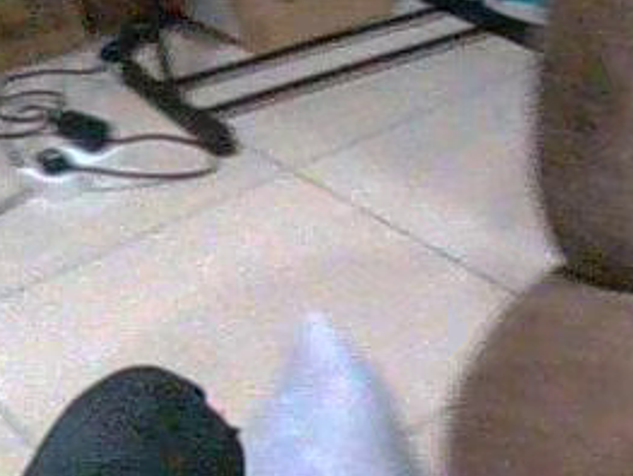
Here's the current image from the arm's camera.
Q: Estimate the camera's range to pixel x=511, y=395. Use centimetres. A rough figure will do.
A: about 53 cm
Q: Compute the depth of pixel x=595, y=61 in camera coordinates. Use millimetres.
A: about 531 mm
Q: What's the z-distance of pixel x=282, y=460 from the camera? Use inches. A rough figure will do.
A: about 20 in
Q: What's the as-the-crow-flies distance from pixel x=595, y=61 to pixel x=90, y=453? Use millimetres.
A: about 494 mm
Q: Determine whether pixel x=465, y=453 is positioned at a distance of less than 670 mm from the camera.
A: yes
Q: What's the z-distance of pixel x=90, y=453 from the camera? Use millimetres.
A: about 81 mm
